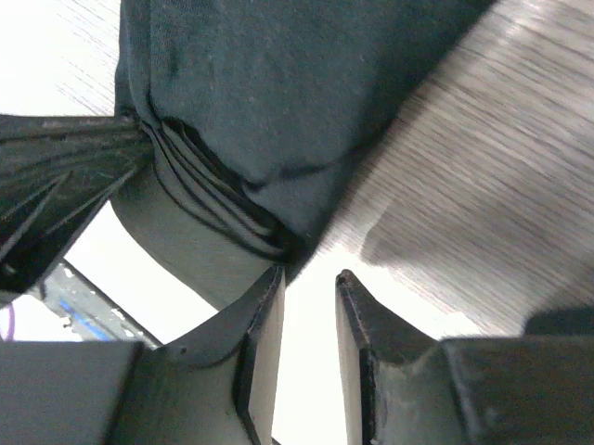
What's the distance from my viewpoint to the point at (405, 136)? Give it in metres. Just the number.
0.118
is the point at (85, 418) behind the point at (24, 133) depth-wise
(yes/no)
no
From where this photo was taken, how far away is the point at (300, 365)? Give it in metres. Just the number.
0.211
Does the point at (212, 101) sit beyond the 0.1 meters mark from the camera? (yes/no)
yes
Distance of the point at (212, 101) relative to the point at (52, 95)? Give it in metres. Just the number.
0.131
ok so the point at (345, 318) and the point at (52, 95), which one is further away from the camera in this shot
point at (52, 95)
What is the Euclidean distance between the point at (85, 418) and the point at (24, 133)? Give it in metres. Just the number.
0.137
